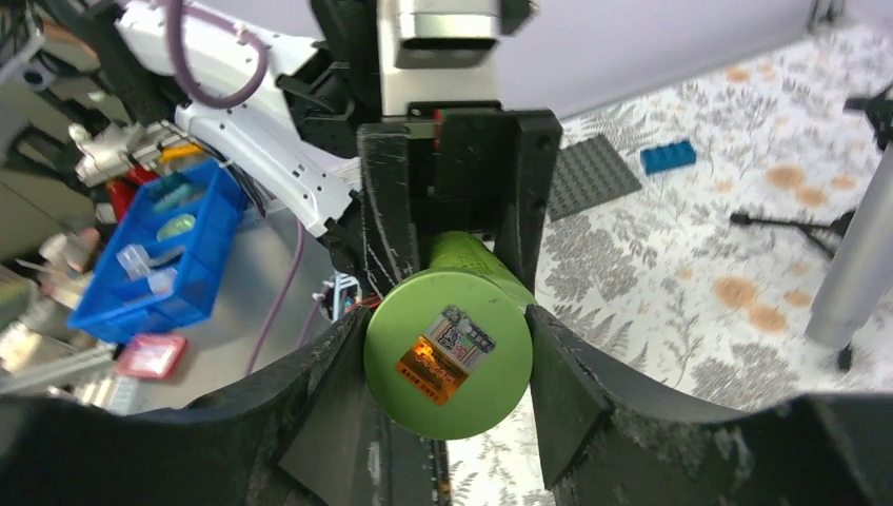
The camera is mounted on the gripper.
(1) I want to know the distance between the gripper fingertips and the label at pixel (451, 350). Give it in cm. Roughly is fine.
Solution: 2 centimeters
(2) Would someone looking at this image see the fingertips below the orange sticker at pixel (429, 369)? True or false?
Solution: false
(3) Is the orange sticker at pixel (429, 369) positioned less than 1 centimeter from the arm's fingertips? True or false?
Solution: false
